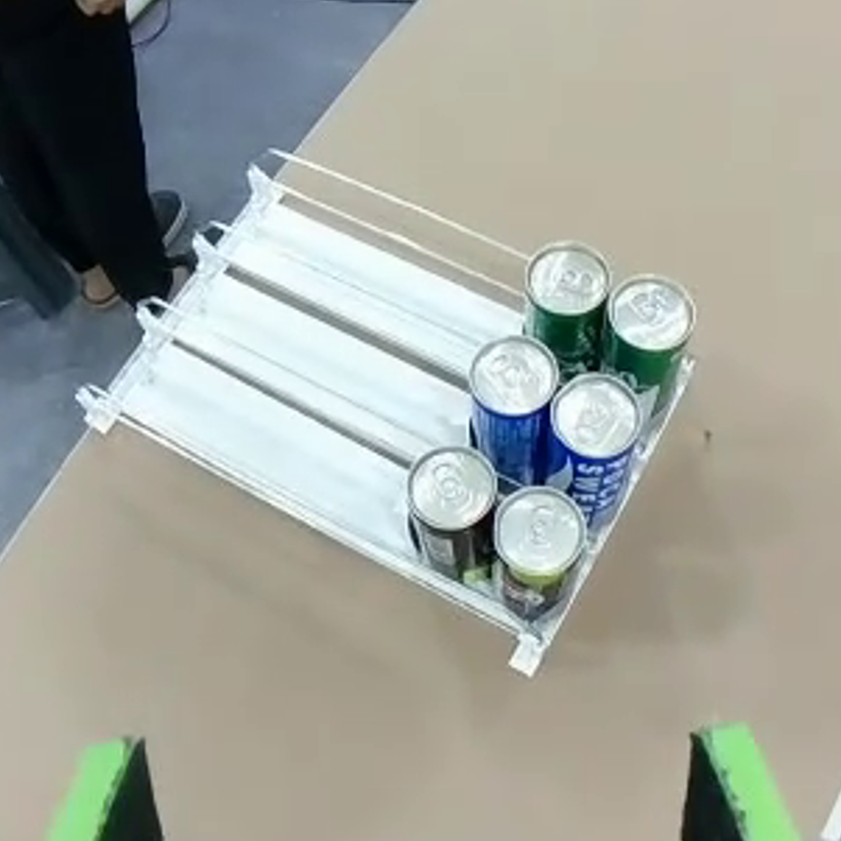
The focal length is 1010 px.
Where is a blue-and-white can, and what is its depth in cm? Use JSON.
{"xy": [596, 417], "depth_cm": 55.7}
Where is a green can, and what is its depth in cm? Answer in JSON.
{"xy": [565, 278], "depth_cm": 59.6}
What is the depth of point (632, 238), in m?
0.768
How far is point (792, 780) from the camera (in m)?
0.598
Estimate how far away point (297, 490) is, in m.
0.700
